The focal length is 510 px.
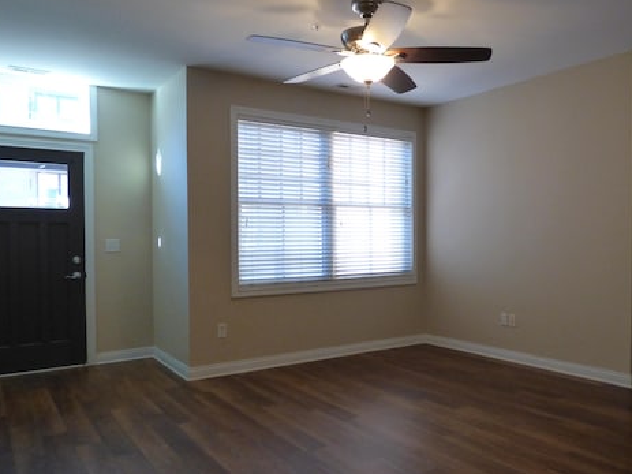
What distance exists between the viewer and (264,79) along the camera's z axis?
4939 mm

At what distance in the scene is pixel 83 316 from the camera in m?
5.23

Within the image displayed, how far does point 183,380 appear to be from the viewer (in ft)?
14.9

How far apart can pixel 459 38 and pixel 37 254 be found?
4189 millimetres

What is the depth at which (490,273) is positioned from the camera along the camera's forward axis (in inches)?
203

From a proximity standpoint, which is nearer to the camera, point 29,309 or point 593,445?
point 593,445

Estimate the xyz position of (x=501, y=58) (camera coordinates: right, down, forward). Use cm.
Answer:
(153, -147, 416)

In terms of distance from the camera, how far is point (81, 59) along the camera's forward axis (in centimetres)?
445

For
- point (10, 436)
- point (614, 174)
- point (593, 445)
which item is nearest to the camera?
point (593, 445)

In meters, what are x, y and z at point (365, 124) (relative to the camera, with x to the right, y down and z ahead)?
(0.53, -1.19, 5.50)

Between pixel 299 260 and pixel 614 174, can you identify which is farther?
pixel 299 260

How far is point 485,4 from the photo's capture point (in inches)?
125

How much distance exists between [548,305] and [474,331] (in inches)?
37.3

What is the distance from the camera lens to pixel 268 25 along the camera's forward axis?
3631 millimetres

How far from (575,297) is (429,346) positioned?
72.5 inches

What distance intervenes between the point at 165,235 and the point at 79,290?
39.4 inches

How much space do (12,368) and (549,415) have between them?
4619 mm

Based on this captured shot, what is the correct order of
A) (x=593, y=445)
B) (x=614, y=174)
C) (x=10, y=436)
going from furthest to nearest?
(x=614, y=174) > (x=10, y=436) > (x=593, y=445)

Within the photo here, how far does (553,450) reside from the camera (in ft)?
9.27

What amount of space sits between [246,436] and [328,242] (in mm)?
2458

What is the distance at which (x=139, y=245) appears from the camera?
5.51 metres

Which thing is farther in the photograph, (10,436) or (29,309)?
(29,309)

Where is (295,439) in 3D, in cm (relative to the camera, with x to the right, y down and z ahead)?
(-12, 125, 316)
